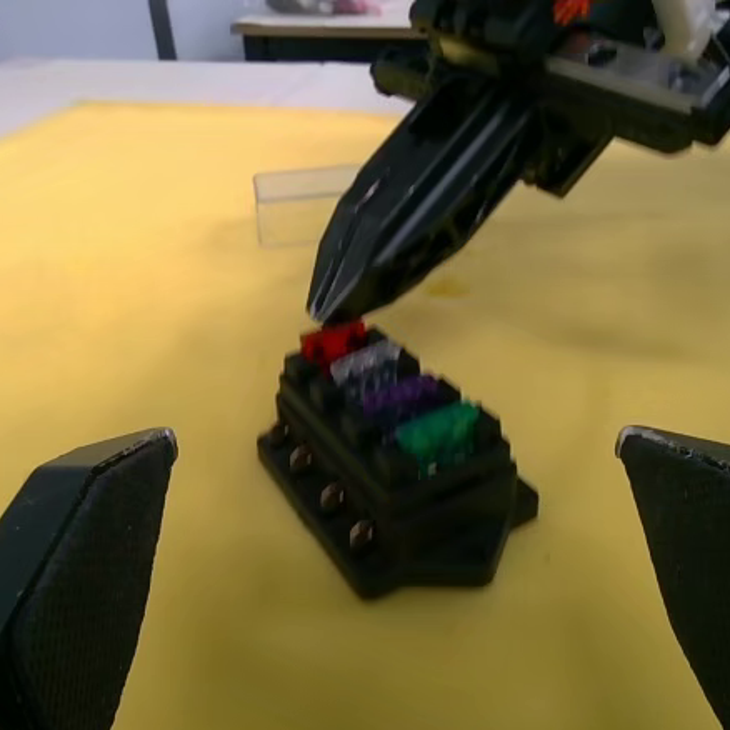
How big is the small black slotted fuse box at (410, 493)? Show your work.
Actual span ≈ 7.2 cm
Opposite edges: (279, 394), (497, 559)
Span in the image = √((497 - 279)² + (559 - 394)²) = 273 px
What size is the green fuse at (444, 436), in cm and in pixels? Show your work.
Actual span ≈ 1.8 cm
Opposite edges: (406, 452), (476, 424)
Span in the image = √((476 - 406)² + (452 - 424)²) = 75 px
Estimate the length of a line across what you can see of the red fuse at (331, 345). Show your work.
Actual span ≈ 1.8 cm
Opposite edges: (304, 354), (366, 335)
Span in the image = √((366 - 304)² + (354 - 335)²) = 65 px
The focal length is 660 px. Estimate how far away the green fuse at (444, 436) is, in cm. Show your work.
Distance from the camera = focal length × actual span / span in the image = 660 × 1.8 / 75 = 15.8 cm
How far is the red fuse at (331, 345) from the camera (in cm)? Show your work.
Distance from the camera = focal length × actual span / span in the image = 660 × 1.8 / 65 = 18.3 cm
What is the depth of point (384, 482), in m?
0.146
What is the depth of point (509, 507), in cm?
15.8
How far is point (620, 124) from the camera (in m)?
0.160
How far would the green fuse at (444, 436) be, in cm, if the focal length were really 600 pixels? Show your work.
Distance from the camera = focal length × actual span / span in the image = 600 × 1.8 / 75 = 14.4 cm
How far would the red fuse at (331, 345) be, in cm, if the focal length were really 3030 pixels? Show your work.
Distance from the camera = focal length × actual span / span in the image = 3030 × 1.8 / 65 = 83.9 cm
